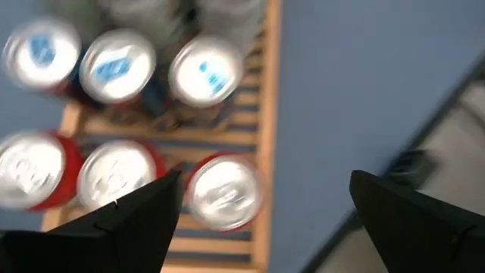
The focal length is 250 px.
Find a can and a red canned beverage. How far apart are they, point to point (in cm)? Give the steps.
Can: at (41, 158), depth ≈ 14.0 cm
Red canned beverage: at (123, 165), depth ≈ 15.7 cm
Difference across the image ≈ 4.0 cm
Depth difference = 15.7 - 14.0 = 1.7 cm
Straight-line distance = √(difference across the image² + depth difference²) = √(4.0² + 1.7²) = 4.3 cm
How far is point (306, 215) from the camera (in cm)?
30.0
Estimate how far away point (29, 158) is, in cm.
13.8
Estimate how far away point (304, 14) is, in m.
0.346
